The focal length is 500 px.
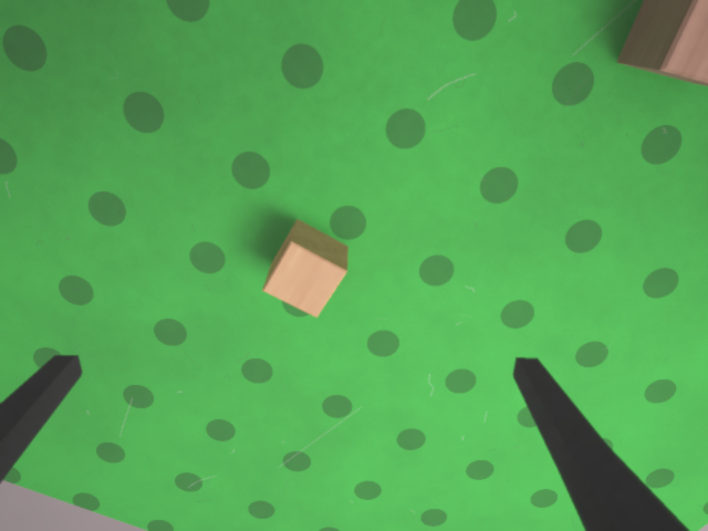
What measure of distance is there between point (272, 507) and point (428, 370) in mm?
128

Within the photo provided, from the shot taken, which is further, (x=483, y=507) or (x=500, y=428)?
(x=483, y=507)

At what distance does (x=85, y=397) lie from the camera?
25.0 centimetres

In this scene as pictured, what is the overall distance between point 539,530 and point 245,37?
0.988 ft

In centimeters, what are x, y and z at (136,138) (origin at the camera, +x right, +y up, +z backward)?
(-8.4, 4.9, -19.3)

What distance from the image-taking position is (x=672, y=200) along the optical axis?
20.3cm

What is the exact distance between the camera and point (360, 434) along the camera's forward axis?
26.0cm

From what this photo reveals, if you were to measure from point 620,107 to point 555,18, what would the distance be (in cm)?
4.2

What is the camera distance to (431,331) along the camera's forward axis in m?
0.232

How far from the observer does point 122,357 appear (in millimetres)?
239

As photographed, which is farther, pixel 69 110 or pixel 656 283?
pixel 656 283

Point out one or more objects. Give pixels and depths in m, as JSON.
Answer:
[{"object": "cube", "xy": [306, 269], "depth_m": 0.191}, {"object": "block", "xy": [669, 40], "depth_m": 0.152}]

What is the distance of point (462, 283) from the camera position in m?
0.221

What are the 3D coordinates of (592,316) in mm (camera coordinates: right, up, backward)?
(108, -23, -228)

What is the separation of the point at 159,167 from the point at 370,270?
95 mm

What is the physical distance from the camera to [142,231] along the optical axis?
21.0 cm

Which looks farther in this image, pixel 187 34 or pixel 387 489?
pixel 387 489

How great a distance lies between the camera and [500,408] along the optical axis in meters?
0.252
